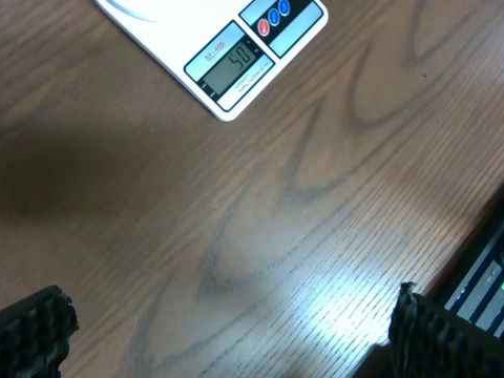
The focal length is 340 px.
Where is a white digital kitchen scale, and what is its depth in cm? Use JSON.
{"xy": [225, 42], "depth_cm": 30.6}
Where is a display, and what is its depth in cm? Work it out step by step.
Position in the image: (238, 59)
Edges: (211, 87), (248, 50)
Size in the image = √((248 - 211)² + (87 - 50)²) = 52 px
Physical size ≈ 4.9 cm
Distance = focal length · physical size / size in the image = 340 · 4.9 / 52 = 32.0 cm
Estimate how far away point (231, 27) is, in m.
0.31
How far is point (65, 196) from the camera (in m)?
0.29
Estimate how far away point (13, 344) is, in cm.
7.4
